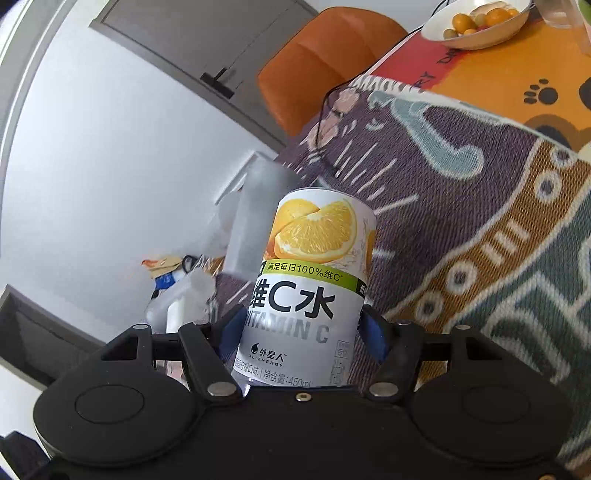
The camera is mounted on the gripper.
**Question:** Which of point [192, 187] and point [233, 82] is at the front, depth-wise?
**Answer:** Point [233, 82] is closer to the camera.

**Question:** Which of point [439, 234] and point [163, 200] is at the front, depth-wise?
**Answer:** Point [439, 234] is closer to the camera.

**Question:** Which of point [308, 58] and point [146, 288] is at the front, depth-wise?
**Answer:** Point [308, 58] is closer to the camera.

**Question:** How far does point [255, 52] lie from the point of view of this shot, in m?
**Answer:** 1.30 metres.

